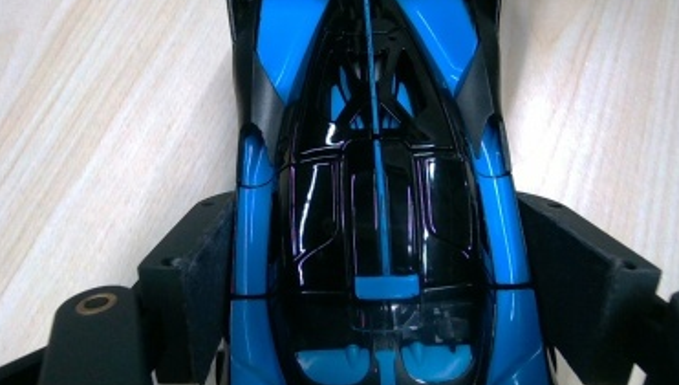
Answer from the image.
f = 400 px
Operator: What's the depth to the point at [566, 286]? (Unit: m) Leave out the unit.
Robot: 0.071
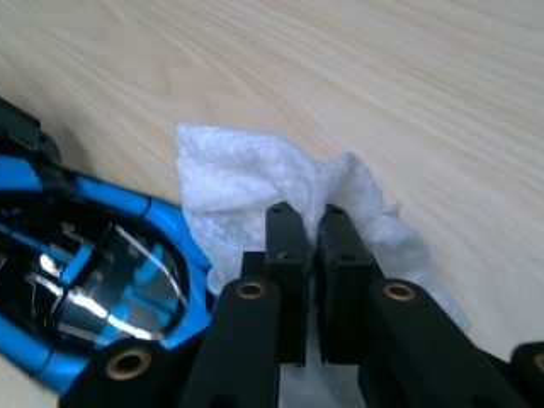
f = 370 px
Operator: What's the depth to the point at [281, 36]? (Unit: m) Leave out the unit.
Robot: 0.194
